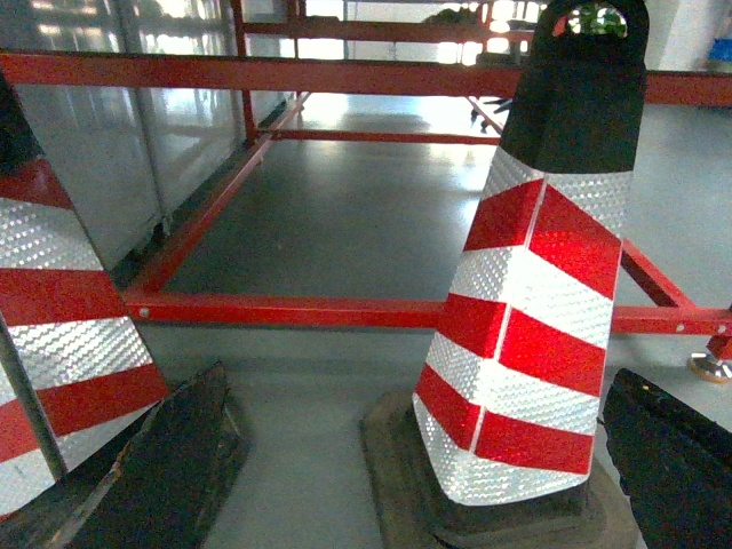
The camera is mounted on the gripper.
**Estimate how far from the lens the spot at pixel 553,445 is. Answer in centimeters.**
The depth is 56.5cm.

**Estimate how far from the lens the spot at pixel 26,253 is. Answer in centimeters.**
The depth is 43.7cm.

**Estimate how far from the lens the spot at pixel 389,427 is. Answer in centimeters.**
The depth is 77.3cm.

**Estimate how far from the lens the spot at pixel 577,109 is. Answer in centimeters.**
The depth is 40.0cm.

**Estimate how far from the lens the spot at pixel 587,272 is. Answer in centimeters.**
The depth is 46.8cm.

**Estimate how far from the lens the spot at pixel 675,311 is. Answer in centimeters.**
The depth is 88.4cm.

